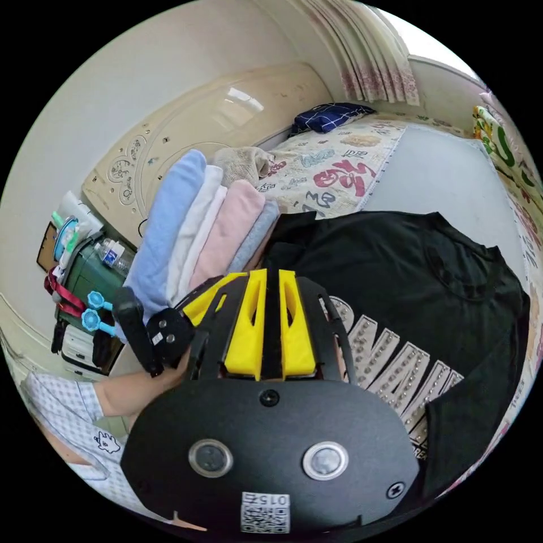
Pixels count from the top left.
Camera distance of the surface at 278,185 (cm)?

About 62.7 centimetres from the camera.

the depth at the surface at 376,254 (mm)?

It's roughly 284 millimetres from the lens.

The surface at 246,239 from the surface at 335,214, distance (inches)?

Close to 10.5 inches.

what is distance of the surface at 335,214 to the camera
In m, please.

Depth: 0.424 metres.

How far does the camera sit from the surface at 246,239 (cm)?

Roughly 41.2 centimetres from the viewpoint.

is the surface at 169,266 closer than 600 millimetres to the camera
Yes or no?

yes

